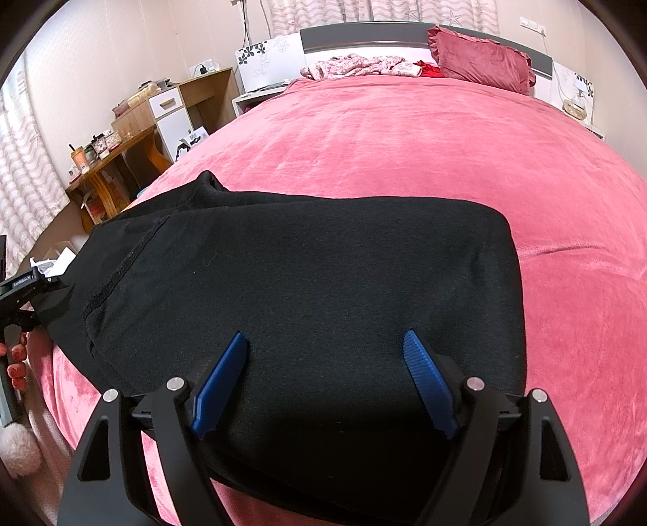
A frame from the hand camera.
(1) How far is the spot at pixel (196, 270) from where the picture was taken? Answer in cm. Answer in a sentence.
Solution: From the viewpoint of this photo, the spot at pixel (196, 270) is 15.4cm away.
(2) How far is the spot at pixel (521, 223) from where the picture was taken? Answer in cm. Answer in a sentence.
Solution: From the viewpoint of this photo, the spot at pixel (521, 223) is 16.5cm away.
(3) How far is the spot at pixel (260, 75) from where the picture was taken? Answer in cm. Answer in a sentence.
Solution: From the viewpoint of this photo, the spot at pixel (260, 75) is 140.6cm away.
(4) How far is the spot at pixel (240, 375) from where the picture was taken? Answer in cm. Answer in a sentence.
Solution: From the viewpoint of this photo, the spot at pixel (240, 375) is 10.3cm away.
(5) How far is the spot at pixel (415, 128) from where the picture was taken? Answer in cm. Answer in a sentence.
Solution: From the viewpoint of this photo, the spot at pixel (415, 128) is 32.6cm away.
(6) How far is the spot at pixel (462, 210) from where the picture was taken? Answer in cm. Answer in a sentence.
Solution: From the viewpoint of this photo, the spot at pixel (462, 210) is 14.2cm away.
